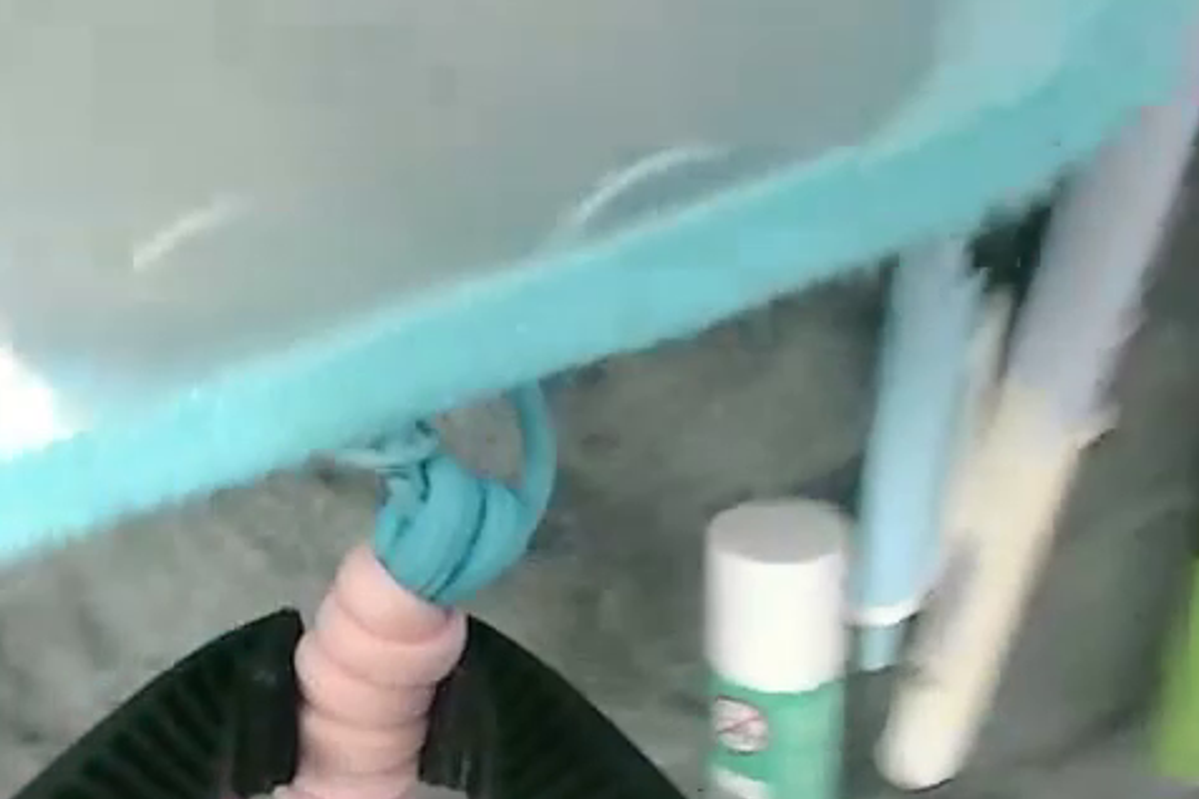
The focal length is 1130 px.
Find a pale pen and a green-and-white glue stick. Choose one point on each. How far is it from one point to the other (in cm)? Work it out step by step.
Pale pen: pixel (1021, 545), depth: about 16.5 cm
Green-and-white glue stick: pixel (774, 696), depth: about 17.0 cm
Difference in the image plane: about 4.1 cm
Depth difference = 17.0 - 16.5 = 0.5 cm
Straight-line distance = sqrt(difference in the image plane^2 + depth difference^2) = sqrt(4.1^2 + 0.5^2) = 4.1 cm
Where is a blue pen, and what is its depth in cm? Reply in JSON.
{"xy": [920, 429], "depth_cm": 15.8}
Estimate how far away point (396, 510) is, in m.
0.121
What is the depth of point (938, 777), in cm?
19.2
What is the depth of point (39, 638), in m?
0.187
